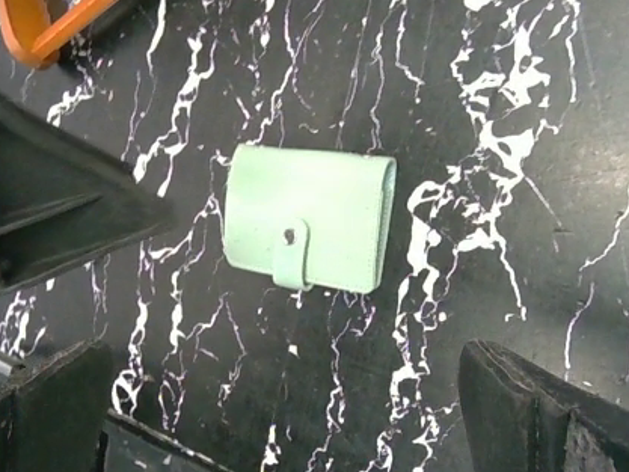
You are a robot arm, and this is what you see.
Compute the depth of point x=423, y=438 in camera coordinates. Roughly is fine. Spell it out. thirteen inches
Compute the depth of point x=614, y=148 in camera coordinates. Roughly is fine. Spell it out. eleven inches
Compute the depth of point x=77, y=415 in camera coordinates. Roughly is fine. Spell it out. five inches
Compute the depth of point x=219, y=248 in camera coordinates. Roughly is fine. Spell it out. sixteen inches
Compute the depth of point x=528, y=165 in camera coordinates. Roughly is fine. Spell it out. twelve inches
Compute the depth of point x=542, y=160 in camera coordinates. Roughly is fine. Spell it out. twelve inches
What's the depth to point x=183, y=193? Roughly is fine. Spell it out. sixteen inches
Could you tell me how far apart point x=77, y=415 and point x=614, y=148 really are? Roughly is fine. Spell it out. ten inches
